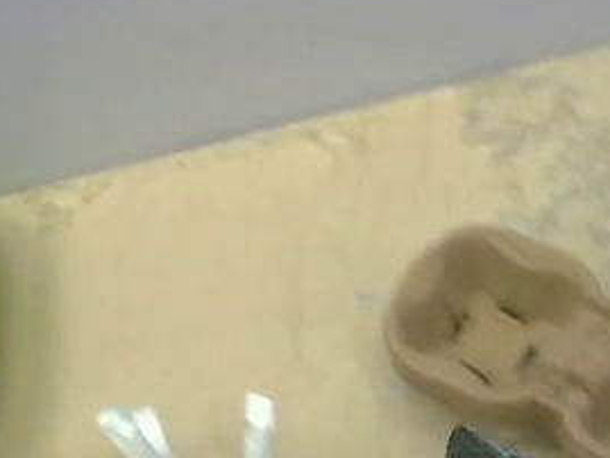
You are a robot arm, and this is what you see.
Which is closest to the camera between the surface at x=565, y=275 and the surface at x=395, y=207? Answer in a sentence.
The surface at x=565, y=275 is closer.
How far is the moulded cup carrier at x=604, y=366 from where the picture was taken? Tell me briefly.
About 48.2cm from the camera.
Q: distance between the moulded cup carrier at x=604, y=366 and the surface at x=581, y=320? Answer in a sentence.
I get 3.2cm.
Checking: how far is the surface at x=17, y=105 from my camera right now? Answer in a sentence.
The camera is 69.3cm from the surface at x=17, y=105.
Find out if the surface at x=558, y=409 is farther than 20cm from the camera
yes
